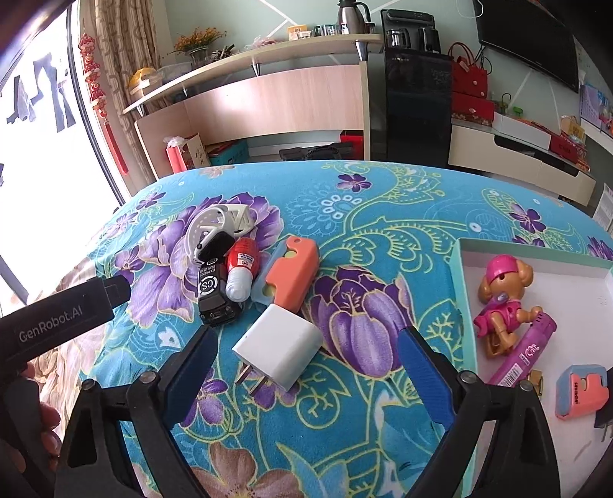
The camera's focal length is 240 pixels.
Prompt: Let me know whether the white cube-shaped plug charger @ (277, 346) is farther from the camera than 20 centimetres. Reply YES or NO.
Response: NO

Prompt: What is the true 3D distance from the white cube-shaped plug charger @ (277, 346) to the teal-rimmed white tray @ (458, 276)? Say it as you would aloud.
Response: fourteen centimetres

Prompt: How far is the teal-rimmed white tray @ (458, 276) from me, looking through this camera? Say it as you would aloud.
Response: fifteen centimetres

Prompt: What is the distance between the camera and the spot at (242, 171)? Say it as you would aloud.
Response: thirty-six centimetres

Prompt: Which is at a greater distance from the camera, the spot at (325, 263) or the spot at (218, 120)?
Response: the spot at (218, 120)

